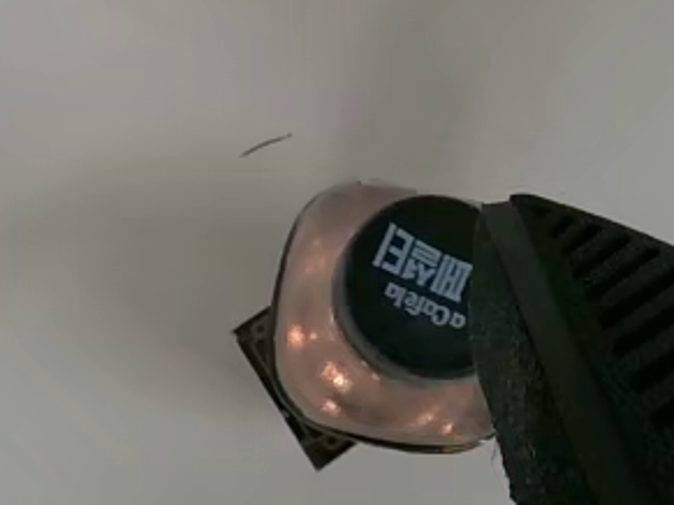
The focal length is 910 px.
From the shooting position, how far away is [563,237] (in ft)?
0.368

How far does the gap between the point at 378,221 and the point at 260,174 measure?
6.88 inches

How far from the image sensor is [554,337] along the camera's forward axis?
3.81 inches

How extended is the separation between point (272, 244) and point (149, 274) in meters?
0.050

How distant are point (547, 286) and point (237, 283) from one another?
0.260 meters

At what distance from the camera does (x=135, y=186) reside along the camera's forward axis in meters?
0.359

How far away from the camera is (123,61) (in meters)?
0.368

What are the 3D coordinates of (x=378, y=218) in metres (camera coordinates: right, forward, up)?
(0.009, 0.196, 0.008)

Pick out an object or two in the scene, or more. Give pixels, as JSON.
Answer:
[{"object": "bottle", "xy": [337, 353]}]

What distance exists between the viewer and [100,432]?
34.3 centimetres

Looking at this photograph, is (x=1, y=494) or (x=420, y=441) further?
(x=1, y=494)

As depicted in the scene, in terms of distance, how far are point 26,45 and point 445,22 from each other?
17.8 cm

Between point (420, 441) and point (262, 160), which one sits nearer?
point (420, 441)

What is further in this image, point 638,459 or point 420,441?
point 420,441

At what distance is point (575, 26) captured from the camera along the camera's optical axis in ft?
1.262

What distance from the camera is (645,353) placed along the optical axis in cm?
9.3

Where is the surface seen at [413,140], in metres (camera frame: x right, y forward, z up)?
(0.031, 0.371, 0.046)

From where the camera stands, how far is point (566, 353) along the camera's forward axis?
94 mm
